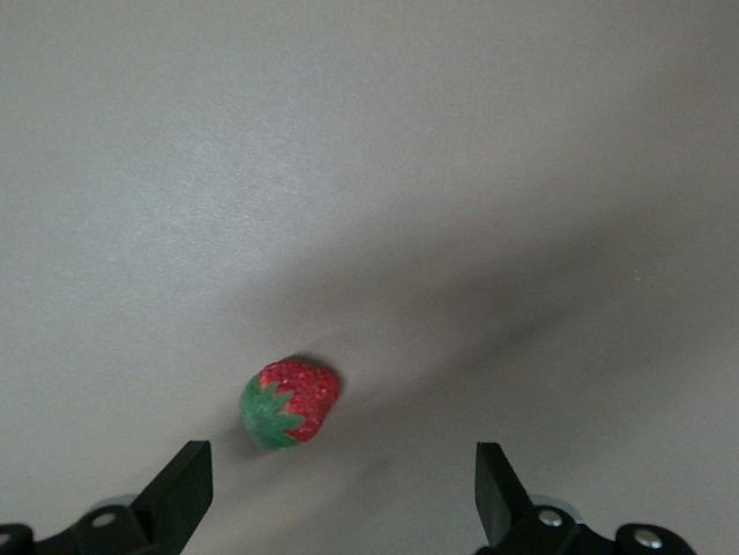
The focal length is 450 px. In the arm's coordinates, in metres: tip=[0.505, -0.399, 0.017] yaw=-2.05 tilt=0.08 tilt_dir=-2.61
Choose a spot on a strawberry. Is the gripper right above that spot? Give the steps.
Strawberry: at (291, 401)
Spot straight below the gripper: (344, 423)
Offset right in the picture ≈ -0.019 m
Offset up in the picture ≈ 0.016 m
Picture right, in the arm's axes = (cos(yaw), sin(yaw)) = (cos(-2.05), sin(-2.05)) = (-0.461, -0.887)
Picture up, in the arm's axes = (-sin(yaw), cos(yaw)) = (0.887, -0.461)
Move = offset right × picture right + offset up × picture up = -0.019 × (-0.461, -0.887) + 0.016 × (0.887, -0.461) = (0.023, 0.009) m
Target = tip + move = (0.505, -0.399) + (0.023, 0.009) = (0.528, -0.390) m
Distance to move = √(0.023² + 0.009²) = 0.025 m
Lined up (within 0.02 m)? 0.025 ≥ 0.02, so no
